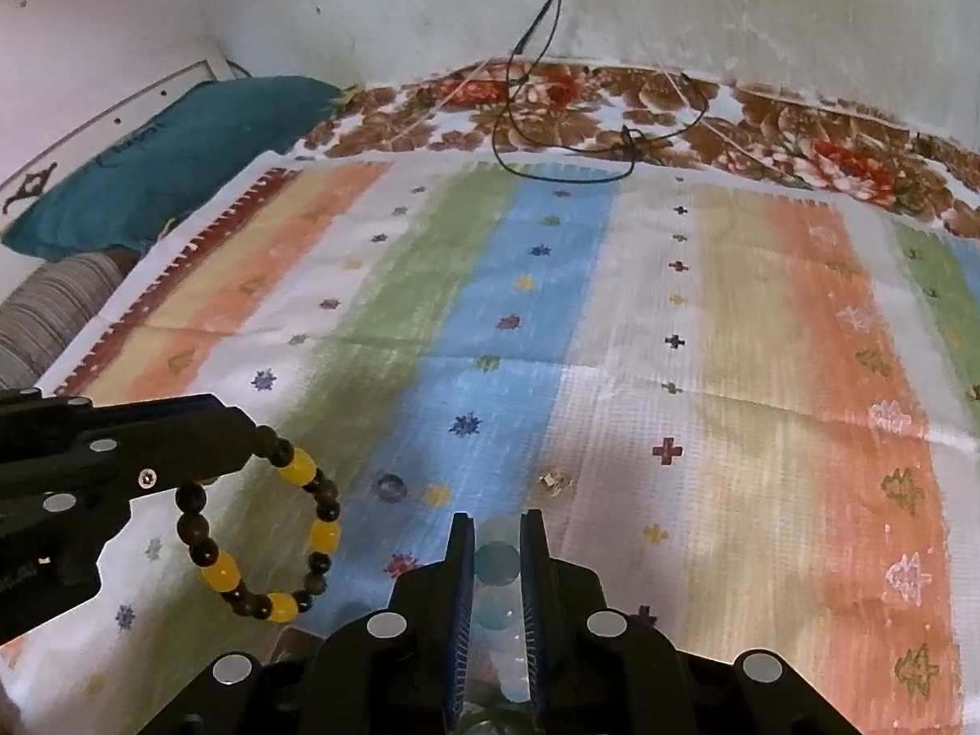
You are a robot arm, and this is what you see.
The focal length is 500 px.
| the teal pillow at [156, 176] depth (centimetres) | 60.0 |
